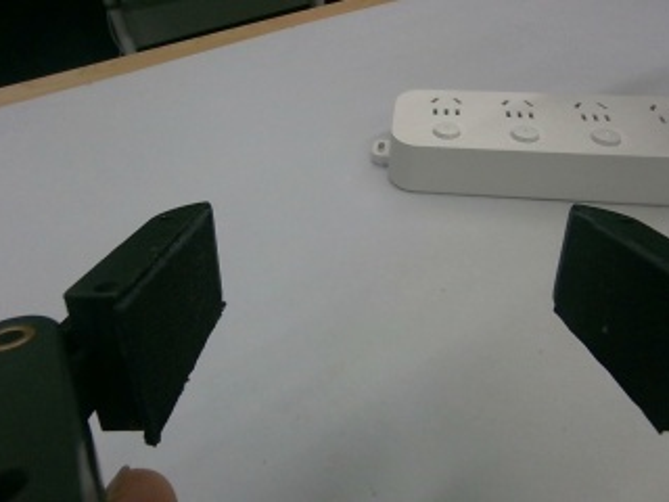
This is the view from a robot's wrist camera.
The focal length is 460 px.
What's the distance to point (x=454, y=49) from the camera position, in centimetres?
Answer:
42.9 centimetres
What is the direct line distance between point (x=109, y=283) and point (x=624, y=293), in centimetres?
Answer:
9.0 centimetres
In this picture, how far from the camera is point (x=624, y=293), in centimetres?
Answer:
8.2 centimetres
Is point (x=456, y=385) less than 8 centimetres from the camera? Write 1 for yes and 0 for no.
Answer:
0
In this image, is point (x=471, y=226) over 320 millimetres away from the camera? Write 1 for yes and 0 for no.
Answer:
0
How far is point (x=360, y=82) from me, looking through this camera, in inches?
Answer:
15.2 inches
